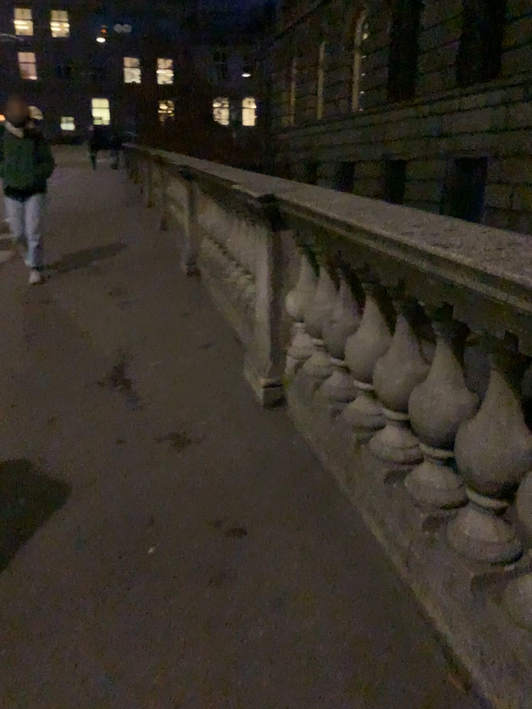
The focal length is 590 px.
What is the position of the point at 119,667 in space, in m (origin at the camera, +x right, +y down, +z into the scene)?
(-0.38, 0.84, 1.56)

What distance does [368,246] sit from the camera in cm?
177

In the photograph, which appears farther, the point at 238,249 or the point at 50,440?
the point at 238,249

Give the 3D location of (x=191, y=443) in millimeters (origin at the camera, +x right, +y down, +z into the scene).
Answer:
(-333, 436, 2686)

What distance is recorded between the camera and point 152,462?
2531 millimetres

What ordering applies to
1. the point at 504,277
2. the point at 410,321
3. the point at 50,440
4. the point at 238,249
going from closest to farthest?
the point at 504,277 → the point at 410,321 → the point at 50,440 → the point at 238,249

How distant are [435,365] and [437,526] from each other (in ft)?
1.51

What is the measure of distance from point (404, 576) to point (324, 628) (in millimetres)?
306

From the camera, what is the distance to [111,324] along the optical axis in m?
4.33

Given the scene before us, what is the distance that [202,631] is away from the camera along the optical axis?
1.66 m

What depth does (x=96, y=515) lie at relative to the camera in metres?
2.18

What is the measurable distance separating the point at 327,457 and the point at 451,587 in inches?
35.3

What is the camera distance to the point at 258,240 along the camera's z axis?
2.89m

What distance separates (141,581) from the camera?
6.08 feet

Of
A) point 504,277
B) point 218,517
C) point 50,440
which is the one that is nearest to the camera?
point 504,277

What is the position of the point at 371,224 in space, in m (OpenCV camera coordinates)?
(0.31, -0.36, 1.75)

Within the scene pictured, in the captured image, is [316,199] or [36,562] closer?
[36,562]

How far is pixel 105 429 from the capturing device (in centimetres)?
282

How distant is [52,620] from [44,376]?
1.94 m

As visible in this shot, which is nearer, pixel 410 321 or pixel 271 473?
pixel 410 321

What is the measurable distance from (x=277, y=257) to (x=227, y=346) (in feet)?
3.63

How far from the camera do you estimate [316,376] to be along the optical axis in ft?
8.66

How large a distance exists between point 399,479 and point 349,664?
23.9 inches
